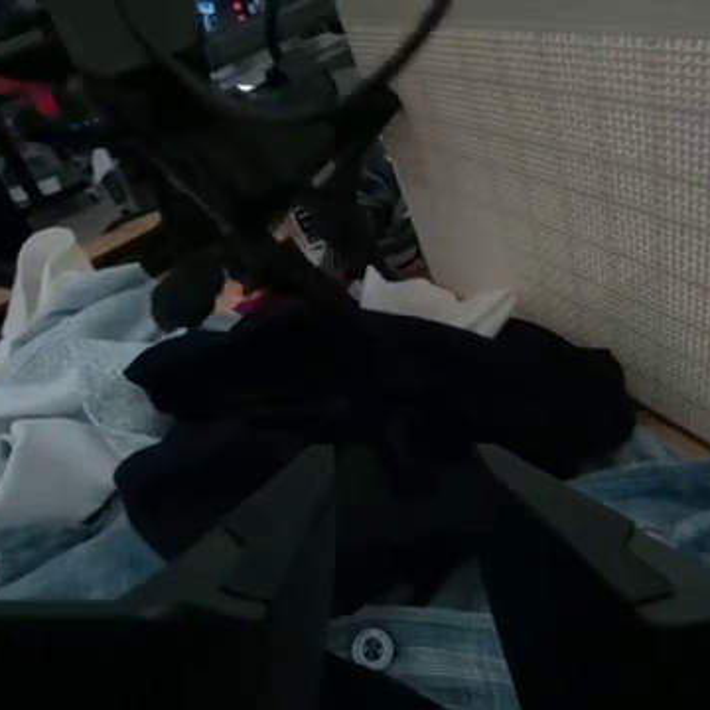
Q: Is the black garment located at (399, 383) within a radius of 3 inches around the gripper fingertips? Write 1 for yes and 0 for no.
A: 0
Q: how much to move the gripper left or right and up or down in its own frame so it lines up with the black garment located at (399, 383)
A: right by 0.4 inches; down by 1.5 inches
